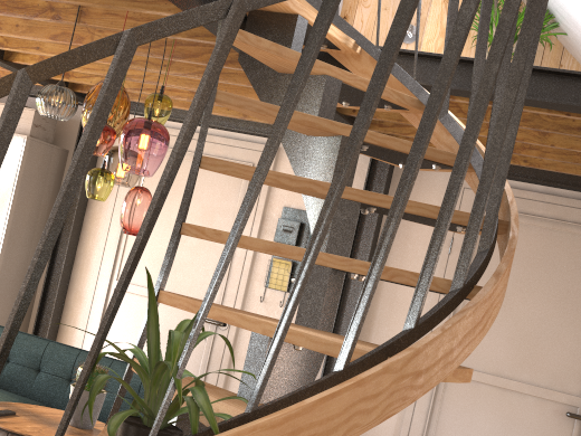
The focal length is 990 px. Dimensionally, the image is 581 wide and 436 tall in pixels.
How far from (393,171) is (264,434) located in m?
4.55

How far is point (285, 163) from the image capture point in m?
6.86

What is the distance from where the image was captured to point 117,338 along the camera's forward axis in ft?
23.3

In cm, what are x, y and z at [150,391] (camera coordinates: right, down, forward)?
(-33, 41, 232)

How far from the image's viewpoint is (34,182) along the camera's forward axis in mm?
7067

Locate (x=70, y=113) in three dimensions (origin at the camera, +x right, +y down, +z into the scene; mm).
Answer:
(-1000, -476, 4459)

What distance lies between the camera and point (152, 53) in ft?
16.1

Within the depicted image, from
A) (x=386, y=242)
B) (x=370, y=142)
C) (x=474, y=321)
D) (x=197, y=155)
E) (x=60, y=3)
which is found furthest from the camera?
(x=60, y=3)

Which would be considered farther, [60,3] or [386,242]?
[60,3]

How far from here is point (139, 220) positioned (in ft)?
14.8

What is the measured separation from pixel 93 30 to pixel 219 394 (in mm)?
2824

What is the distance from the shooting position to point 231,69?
17.1 ft

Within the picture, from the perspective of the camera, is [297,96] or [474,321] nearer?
[297,96]

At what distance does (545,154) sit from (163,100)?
7.10 feet

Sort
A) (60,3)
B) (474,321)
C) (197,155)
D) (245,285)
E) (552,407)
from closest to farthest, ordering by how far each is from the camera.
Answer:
(474,321) → (197,155) → (60,3) → (552,407) → (245,285)

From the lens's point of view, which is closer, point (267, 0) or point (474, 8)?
point (267, 0)

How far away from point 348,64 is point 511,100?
1496 millimetres

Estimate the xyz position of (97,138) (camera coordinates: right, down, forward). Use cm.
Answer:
(-43, -18, 219)

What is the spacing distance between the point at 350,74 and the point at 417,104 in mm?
362

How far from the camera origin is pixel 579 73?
3.98 meters

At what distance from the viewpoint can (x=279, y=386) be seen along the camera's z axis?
2.82 m

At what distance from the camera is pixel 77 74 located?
21.1 feet

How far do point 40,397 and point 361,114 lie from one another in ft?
12.4
